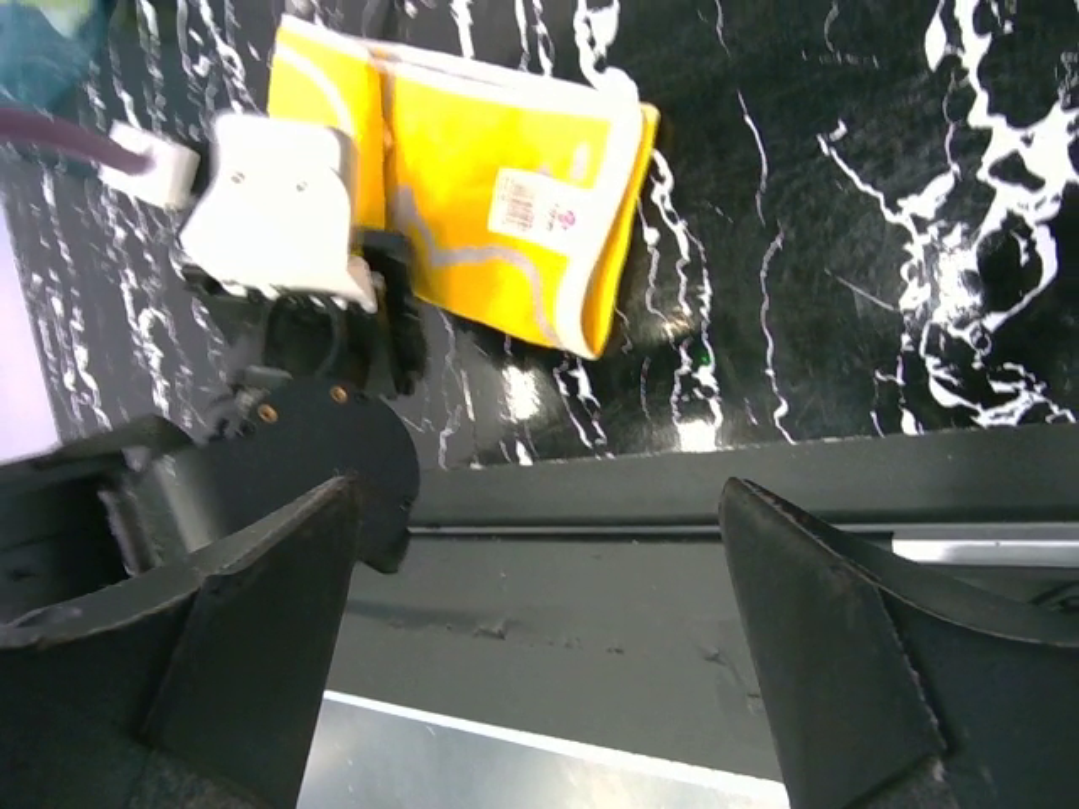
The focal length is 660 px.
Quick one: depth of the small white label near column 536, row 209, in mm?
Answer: Around 315 millimetres.
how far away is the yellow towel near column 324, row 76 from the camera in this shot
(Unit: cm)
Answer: Around 33.4 centimetres.
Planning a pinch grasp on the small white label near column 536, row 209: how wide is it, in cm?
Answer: Around 3.0 centimetres.
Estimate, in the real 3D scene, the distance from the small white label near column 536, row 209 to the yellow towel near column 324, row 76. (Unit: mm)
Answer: Around 134 millimetres.
